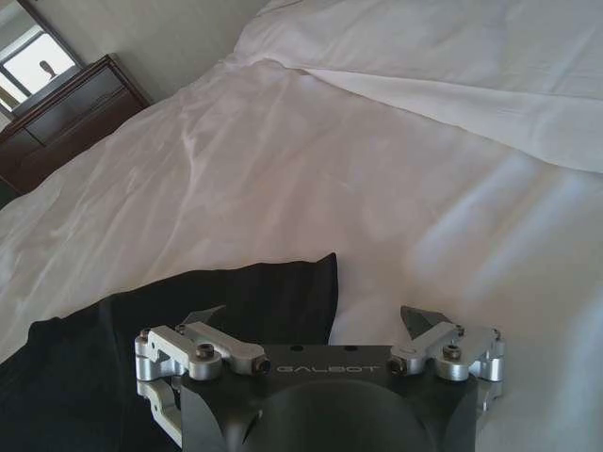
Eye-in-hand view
[request] Where along the depth axis is the surface at (118,106), counting from the camera in metres?
[reply] 2.568
[request] Quick one: the surface at (163,261) nearer the lens than the surface at (61,21)?
[reply] Yes.
[request] From the camera, how far is the surface at (416,174) in metres?
[reply] 0.266
[request] How do the surface at (133,293) and the surface at (485,235) compare, which is closer to the camera?
[reply] surface at (485,235)
